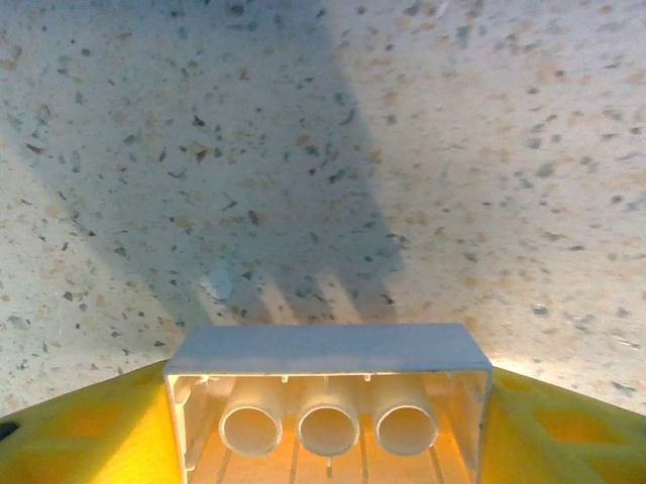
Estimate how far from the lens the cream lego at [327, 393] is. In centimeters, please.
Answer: Estimated at 8.0 centimeters.
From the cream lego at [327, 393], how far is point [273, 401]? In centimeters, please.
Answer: Somewhere around 1.1 centimeters.
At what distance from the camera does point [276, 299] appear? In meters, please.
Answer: 0.100 meters or so.
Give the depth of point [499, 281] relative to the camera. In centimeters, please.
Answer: Point [499, 281] sits about 9.8 centimeters away.
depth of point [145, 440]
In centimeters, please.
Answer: Estimated at 6.9 centimeters.
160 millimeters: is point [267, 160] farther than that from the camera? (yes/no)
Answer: No
